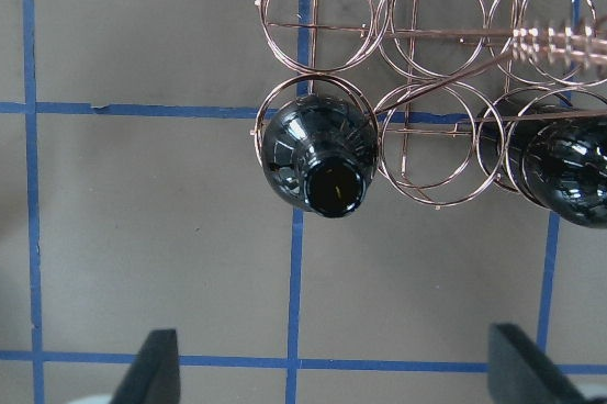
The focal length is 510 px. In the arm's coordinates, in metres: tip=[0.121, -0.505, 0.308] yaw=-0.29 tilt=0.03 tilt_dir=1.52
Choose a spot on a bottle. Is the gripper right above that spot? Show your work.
Bottle: at (317, 181)
Going straight down, the gripper lands at: (309, 191)
Error right in the picture ≈ -0.001 m
Error up in the picture ≈ 0.043 m
Picture right, in the arm's axes = (cos(yaw), sin(yaw)) = (cos(-0.29), sin(-0.29)) = (0.958, -0.286)
Picture up, in the arm's axes = (-sin(yaw), cos(yaw)) = (0.286, 0.958)
Move = error right · picture right + error up · picture up = -0.001 · (0.958, -0.286) + 0.043 · (0.286, 0.958) = (0.011, 0.041) m
New position = tip + move = (0.121, -0.505) + (0.011, 0.041) = (0.132, -0.464) m
Distance to move = √(0.011² + 0.041²) = 0.042 m
Lined up (within 0.02 m)? 0.042 ≥ 0.02, so no
